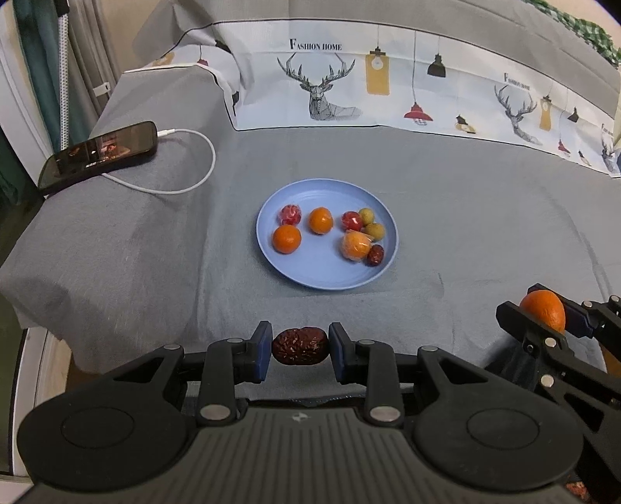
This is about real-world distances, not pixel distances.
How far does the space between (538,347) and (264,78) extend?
0.700 m

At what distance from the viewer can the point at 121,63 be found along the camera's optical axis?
689 mm

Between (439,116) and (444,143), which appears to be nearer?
(444,143)

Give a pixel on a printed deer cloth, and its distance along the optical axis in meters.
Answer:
[388, 85], 0.613 meters

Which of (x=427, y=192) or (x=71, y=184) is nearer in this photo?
(x=71, y=184)

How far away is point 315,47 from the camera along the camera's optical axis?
1.839ft

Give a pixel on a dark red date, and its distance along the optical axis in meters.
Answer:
(298, 346), 0.134 meters

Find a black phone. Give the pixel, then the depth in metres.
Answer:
(98, 155), 0.260 metres

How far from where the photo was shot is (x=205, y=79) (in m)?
0.433

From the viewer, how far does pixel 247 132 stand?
57.4 centimetres

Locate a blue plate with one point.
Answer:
(311, 277)

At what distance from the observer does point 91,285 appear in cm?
20.2

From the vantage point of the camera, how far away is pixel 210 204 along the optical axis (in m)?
0.428

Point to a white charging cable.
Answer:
(180,192)

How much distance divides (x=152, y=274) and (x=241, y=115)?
0.480 meters

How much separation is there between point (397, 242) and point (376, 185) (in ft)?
0.483

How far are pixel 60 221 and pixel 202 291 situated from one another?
0.668 feet

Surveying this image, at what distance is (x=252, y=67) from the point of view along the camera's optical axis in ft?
1.829

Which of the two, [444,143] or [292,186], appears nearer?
[292,186]

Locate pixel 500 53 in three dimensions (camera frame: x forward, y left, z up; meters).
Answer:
(0.513, -0.563, 0.583)

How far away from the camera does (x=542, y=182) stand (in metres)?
0.526

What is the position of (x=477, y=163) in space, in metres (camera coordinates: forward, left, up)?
(0.543, -0.398, 0.215)
